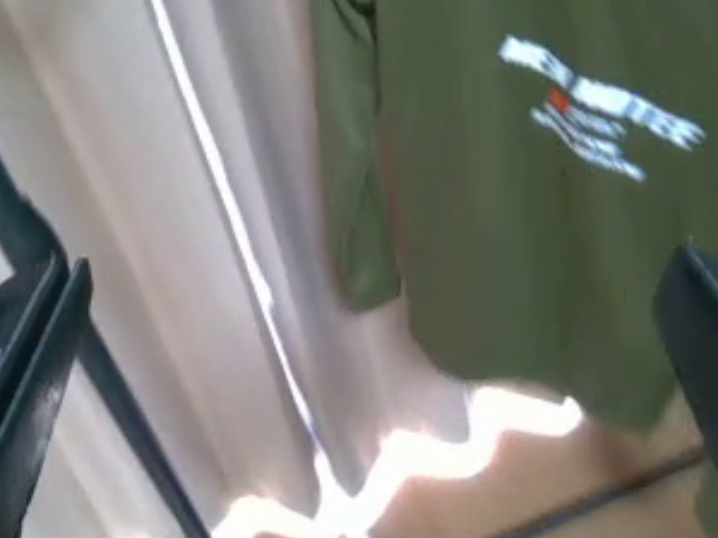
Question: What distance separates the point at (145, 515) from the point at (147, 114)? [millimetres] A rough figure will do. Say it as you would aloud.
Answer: Five hundred sixty-five millimetres

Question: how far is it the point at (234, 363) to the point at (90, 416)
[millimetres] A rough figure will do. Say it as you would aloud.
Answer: One hundred seventy millimetres

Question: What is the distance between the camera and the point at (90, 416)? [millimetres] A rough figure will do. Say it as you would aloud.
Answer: Eight hundred forty-eight millimetres

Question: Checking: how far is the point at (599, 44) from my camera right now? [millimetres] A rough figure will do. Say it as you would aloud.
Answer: Four hundred thirty-six millimetres

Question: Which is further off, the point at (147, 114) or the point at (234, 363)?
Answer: The point at (234, 363)

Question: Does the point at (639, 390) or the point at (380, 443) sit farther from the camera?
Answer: The point at (380, 443)

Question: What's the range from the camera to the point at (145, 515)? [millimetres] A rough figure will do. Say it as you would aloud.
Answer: Nine hundred eighty-five millimetres

